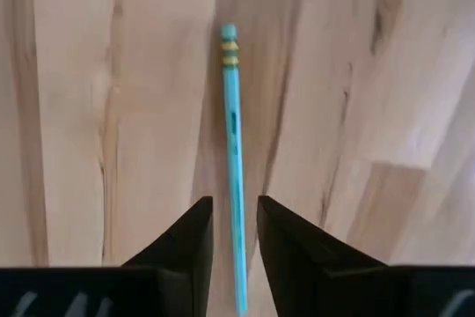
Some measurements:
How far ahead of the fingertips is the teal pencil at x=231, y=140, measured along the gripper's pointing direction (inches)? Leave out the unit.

2.2

